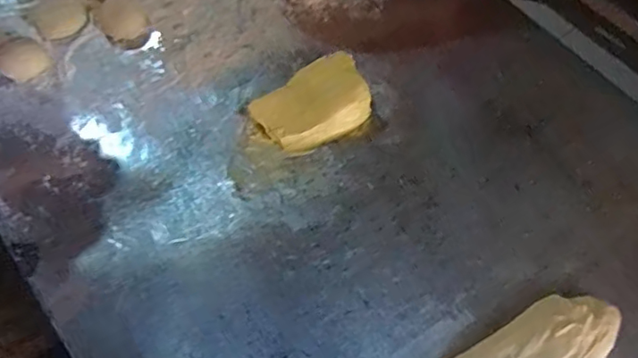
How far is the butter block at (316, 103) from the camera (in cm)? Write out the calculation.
Endpoints: (265, 137), (363, 78)
Physical span ≈ 12.3 cm
Span in the image = √((363 - 265)² + (137 - 78)²) = 114 px
Focal length ≈ 570 px
Depth = focal length × physical span / span in the image = 570 × 12.3 / 114 = 61.5 cm
